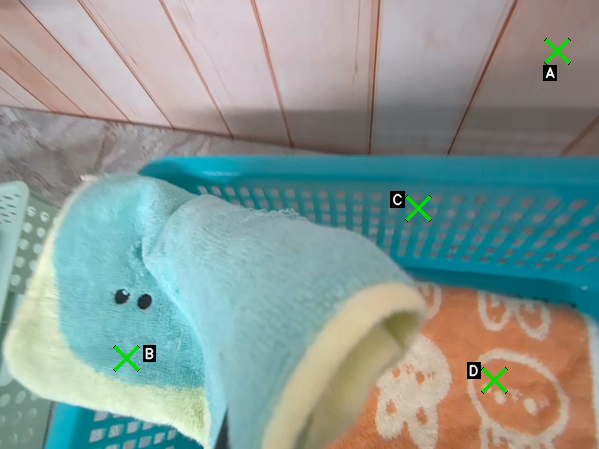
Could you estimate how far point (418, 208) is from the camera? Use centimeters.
19.8
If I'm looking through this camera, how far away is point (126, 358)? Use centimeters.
14.7
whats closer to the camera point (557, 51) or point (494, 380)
point (557, 51)
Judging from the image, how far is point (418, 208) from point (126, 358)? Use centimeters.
17.2
